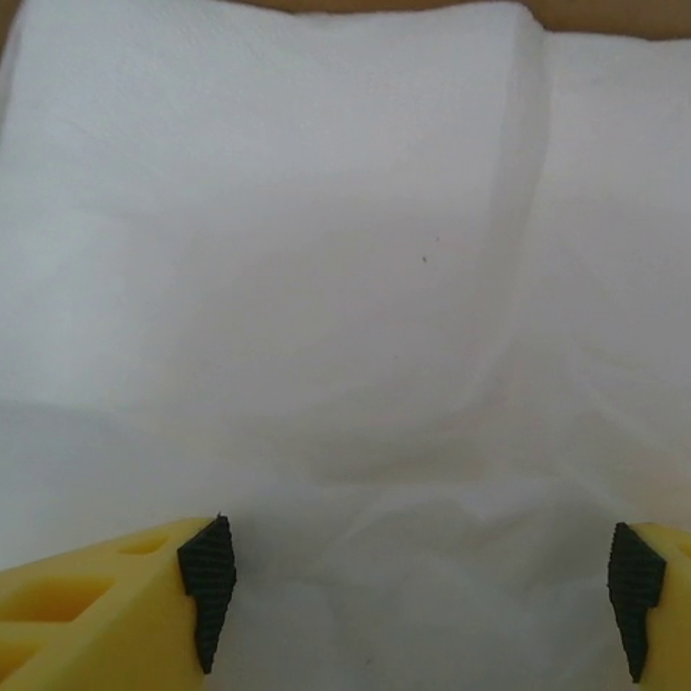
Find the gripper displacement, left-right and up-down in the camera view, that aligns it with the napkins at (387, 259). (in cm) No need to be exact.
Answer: 1 to the left, 4 up
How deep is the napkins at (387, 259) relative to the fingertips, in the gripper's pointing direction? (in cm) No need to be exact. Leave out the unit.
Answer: 3
